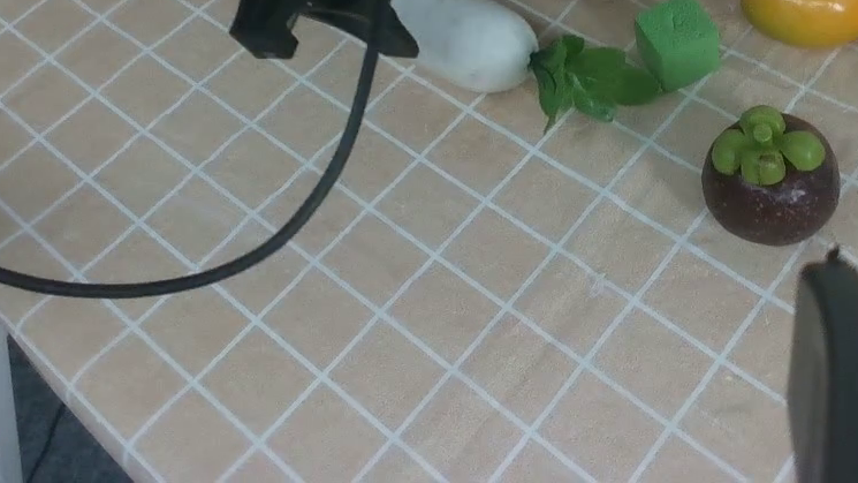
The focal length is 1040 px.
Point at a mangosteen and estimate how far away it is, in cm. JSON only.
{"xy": [768, 175], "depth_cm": 47.3}
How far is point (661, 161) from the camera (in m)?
0.549
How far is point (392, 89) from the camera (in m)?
0.602
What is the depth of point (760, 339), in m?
0.482
